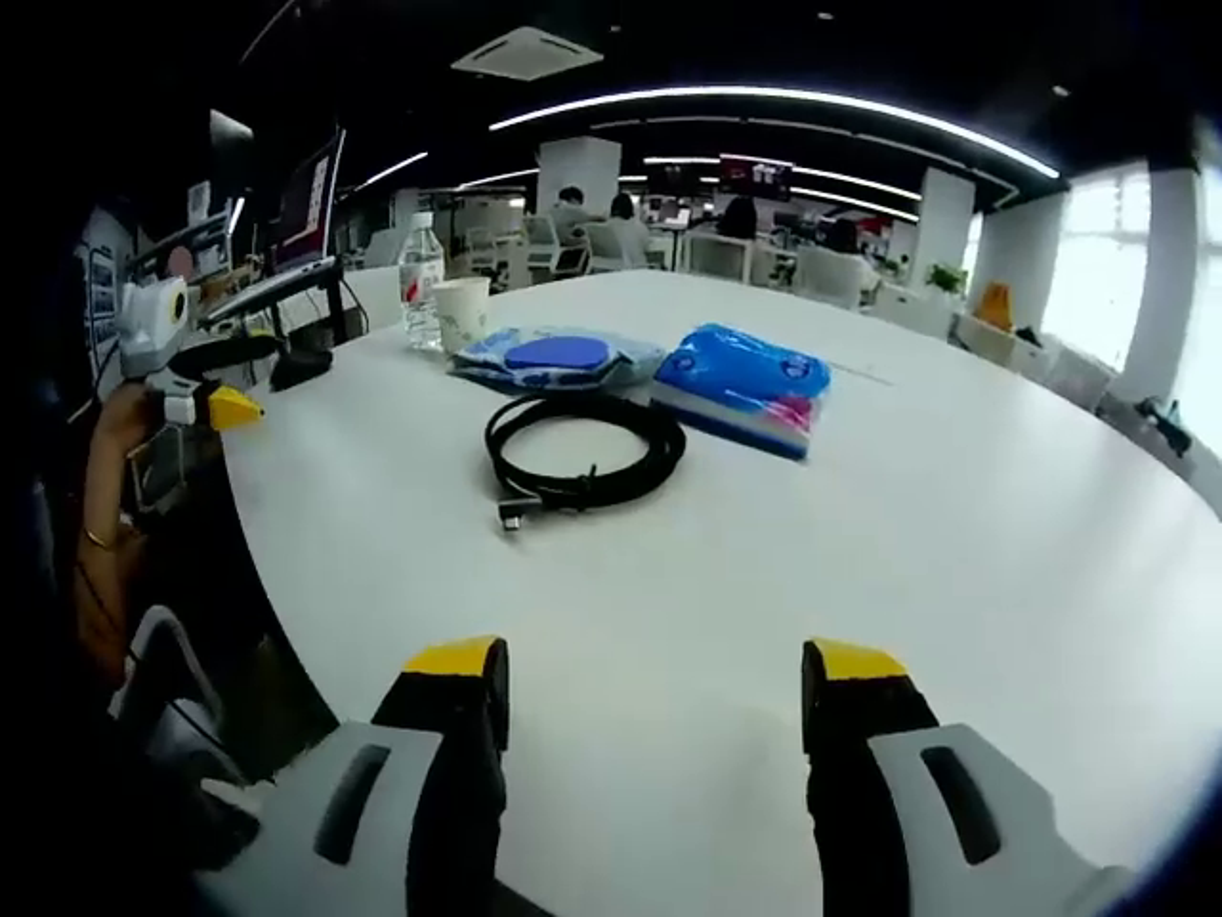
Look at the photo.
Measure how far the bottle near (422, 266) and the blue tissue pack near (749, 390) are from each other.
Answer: around 413 mm
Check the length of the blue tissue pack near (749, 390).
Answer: around 125 mm
